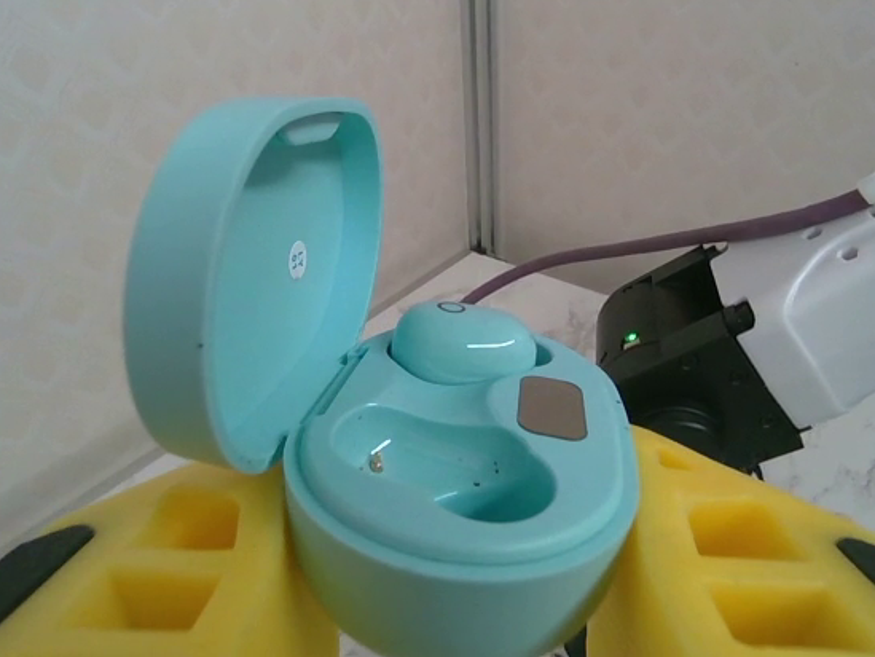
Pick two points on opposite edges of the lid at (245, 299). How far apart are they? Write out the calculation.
Real size ≈ 3.6 cm
Edges: (217, 462), (282, 98)
Apparent size = √((282 − 217)² + (462 − 98)²) = 370 px
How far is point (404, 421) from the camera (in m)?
0.075
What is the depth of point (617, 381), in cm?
22.2
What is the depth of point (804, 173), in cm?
63.2
